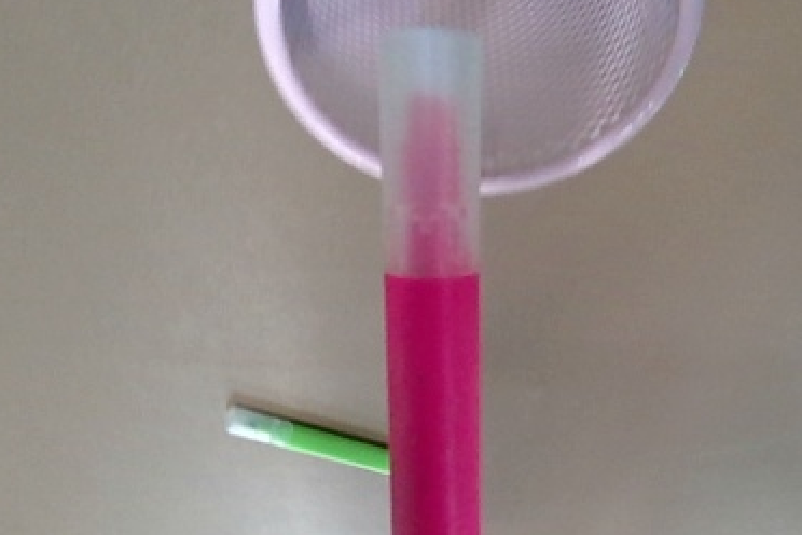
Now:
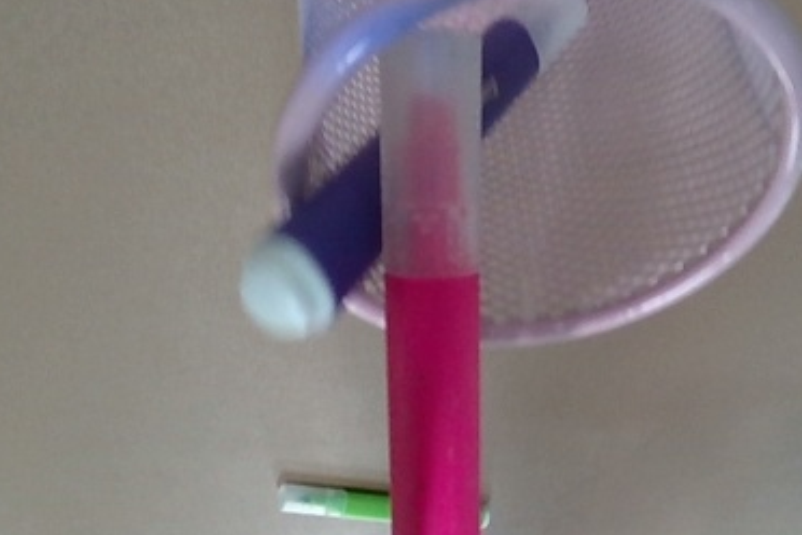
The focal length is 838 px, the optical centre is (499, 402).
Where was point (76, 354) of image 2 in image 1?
[51, 233]
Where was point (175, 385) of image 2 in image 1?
[141, 280]
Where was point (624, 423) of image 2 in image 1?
[561, 382]
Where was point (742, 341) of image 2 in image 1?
[674, 307]
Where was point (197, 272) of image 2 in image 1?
[175, 161]
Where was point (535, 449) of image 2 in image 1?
hidden
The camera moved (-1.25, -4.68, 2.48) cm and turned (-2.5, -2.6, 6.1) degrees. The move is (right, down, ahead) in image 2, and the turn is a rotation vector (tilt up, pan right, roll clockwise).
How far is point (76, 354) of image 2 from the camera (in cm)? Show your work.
In image 1: (51, 233)
Lens distortion: small
With the camera's turn undone = (51, 233) rotated by (2.5, 2.6, -6.1) degrees = (78, 245)
Parallax in y = 245 - 354 = -109 px
Pixels from centre = 245 - 402 = -157 px
Depth = (focal length * move down - pixels from centre * move ahead) / parallax = (838 * (-4.68) - (-157) * 2.48) / (-109) = (-3921.84 - (-389.36)) / (-109) = -3532.48 / (-109) = 32.4 cm
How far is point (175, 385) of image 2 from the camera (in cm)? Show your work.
In image 1: (141, 280)
Lens distortion: small
With the camera's turn undone = (141, 280) rotated by (2.5, 2.6, -6.1) degrees = (170, 281)
Parallax in y = 281 - 385 = -104 px
Pixels from centre = 281 - 402 = -121 px
Depth = (focal length * move down - pixels from centre * move ahead) / parallax = (838 * (-4.68) - (-121) * 2.48) / (-104) = (-3921.84 - (-300.08)) / (-104) = -3621.76 / (-104) = 34.8 cm
